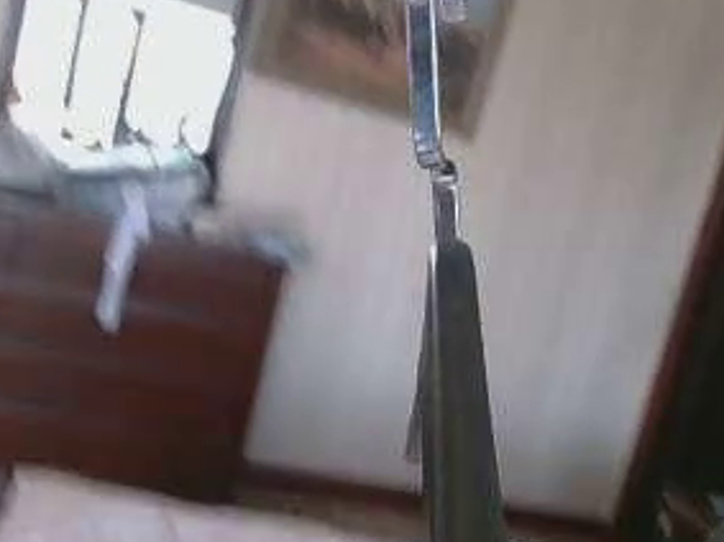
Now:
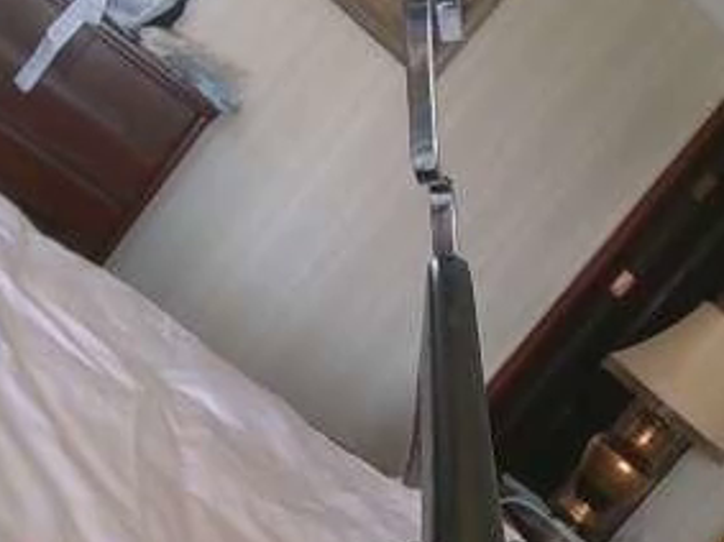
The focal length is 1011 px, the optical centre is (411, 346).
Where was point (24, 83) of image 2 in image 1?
[105, 318]
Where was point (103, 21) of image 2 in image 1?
[151, 227]
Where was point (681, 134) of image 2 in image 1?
out of view
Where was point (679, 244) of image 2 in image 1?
out of view
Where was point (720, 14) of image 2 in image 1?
out of view
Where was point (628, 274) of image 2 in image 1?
out of view
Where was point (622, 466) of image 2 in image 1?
out of view
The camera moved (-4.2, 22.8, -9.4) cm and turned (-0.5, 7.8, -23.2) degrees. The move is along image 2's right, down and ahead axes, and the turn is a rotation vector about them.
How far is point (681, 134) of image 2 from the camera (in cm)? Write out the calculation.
Same point in image 1: out of view, so can't triangulate
Estimated depth ≈ 401.1 cm
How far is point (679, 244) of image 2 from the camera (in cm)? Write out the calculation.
Same point in image 1: out of view, so can't triangulate
Estimated depth ≈ 400.5 cm
